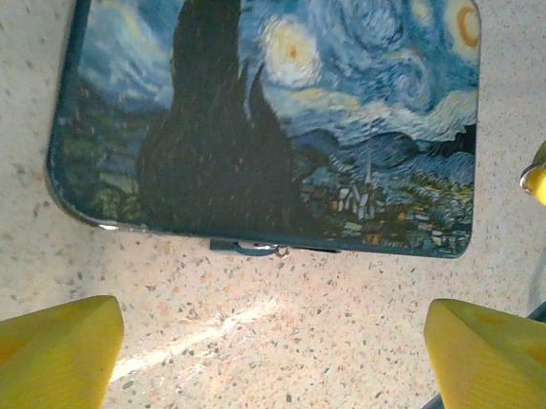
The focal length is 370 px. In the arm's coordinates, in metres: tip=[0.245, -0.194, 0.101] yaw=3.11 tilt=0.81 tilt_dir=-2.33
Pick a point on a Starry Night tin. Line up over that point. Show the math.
Starry Night tin: at (255, 98)
Going straight down, the gripper lands at: (161, 271)
Error right in the picture ≈ 0.002 m
Error up in the picture ≈ 0.060 m
Picture right, in the arm's axes = (cos(yaw), sin(yaw)) = (cos(3.11), sin(3.11)) = (-1.000, 0.032)
Picture up, in the arm's axes = (-sin(yaw), cos(yaw)) = (-0.032, -1.000)
Move = error right * picture right + error up * picture up = 0.002 * (-1.000, 0.032) + 0.060 * (-0.032, -1.000) = (-0.004, -0.060) m
New position = tip + move = (0.245, -0.194) + (-0.004, -0.060) = (0.241, -0.254) m
Distance to move = sqrt((-0.004)^2 + (-0.060)^2) = 0.060 m
Lined up before moving (within 0.02 m)? 0.060 >= 0.02, so no
